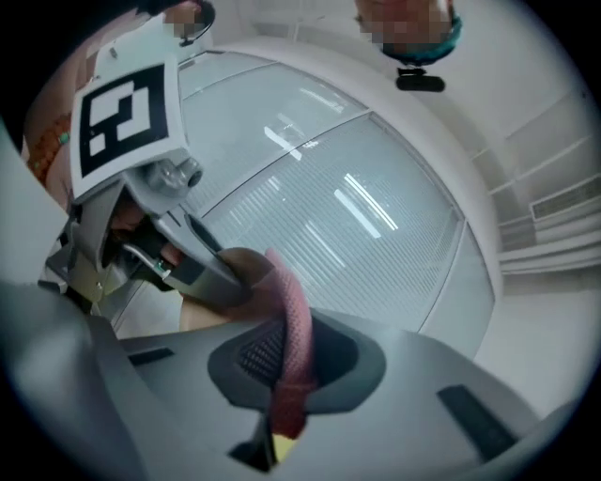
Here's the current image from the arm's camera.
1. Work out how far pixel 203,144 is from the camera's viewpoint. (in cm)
56.0 centimeters.
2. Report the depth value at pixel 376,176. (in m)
0.634 meters.
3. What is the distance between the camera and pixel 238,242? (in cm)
50.4 centimeters.
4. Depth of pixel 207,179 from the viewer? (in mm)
526 millimeters.
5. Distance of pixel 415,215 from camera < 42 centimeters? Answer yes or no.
No.
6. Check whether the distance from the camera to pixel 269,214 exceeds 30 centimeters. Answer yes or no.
Yes.
